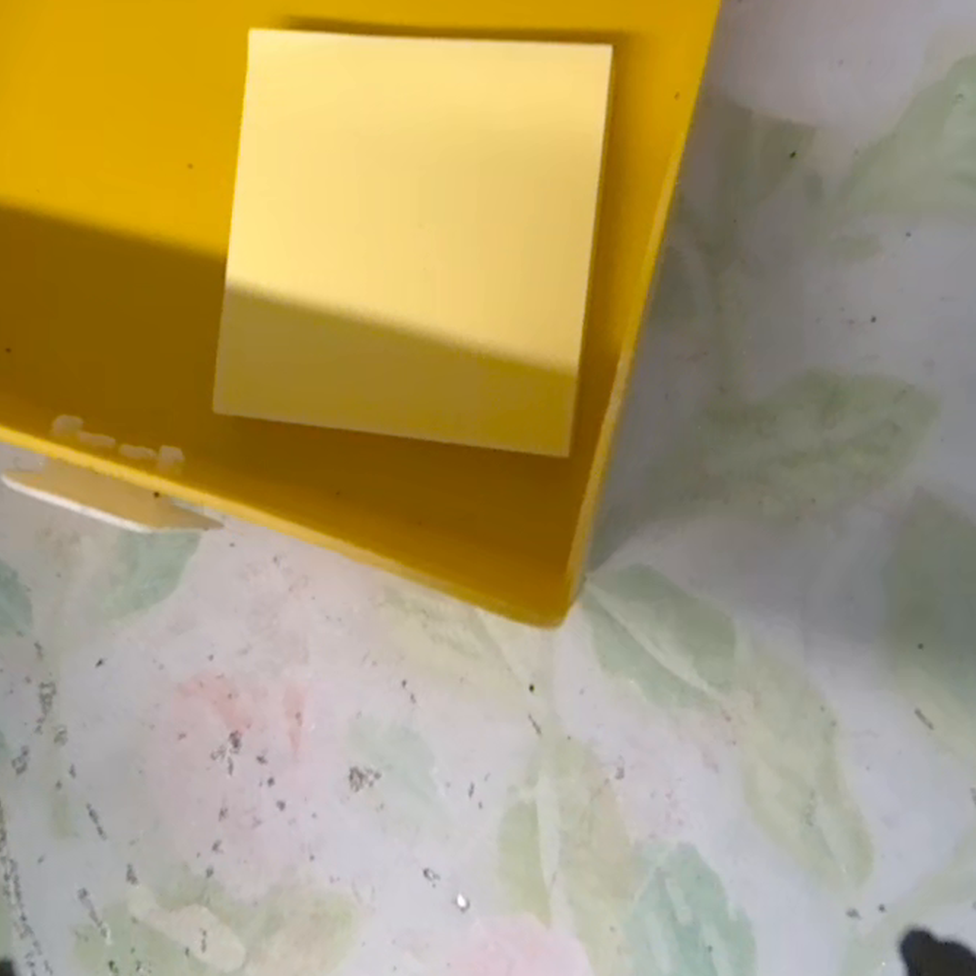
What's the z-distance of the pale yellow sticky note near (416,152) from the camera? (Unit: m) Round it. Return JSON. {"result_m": 0.20}
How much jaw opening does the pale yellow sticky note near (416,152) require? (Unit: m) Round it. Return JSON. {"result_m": 0.08}
